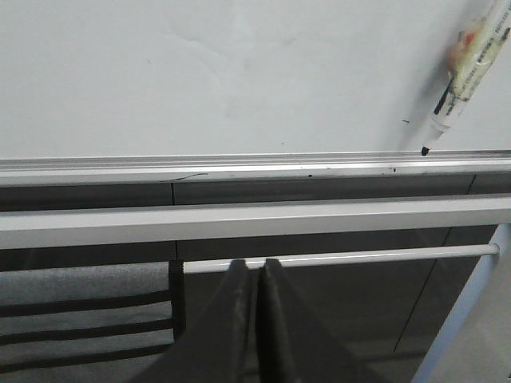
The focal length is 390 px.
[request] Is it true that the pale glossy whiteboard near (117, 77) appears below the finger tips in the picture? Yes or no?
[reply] No.
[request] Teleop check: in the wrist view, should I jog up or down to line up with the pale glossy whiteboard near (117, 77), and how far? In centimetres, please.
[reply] 4.5 cm up in the wrist view.
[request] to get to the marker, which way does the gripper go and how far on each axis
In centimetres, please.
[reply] You'd move 12.8 cm right, 5.9 cm up and 13.8 cm forward.
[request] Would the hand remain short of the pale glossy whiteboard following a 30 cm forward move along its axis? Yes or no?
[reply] No.
